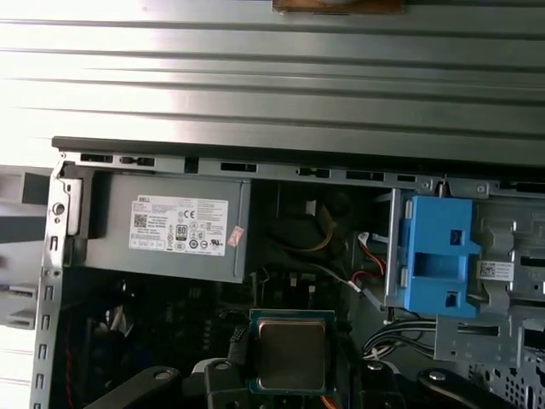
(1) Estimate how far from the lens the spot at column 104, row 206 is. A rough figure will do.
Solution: I'd say 27 cm.
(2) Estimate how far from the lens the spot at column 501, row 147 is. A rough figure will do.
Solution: I'd say 40 cm.
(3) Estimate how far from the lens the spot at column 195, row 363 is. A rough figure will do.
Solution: I'd say 40 cm.
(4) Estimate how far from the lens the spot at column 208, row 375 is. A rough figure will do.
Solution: I'd say 10 cm.
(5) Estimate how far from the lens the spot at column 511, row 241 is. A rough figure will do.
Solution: I'd say 23 cm.
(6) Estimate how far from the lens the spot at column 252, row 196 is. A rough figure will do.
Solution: I'd say 26 cm.
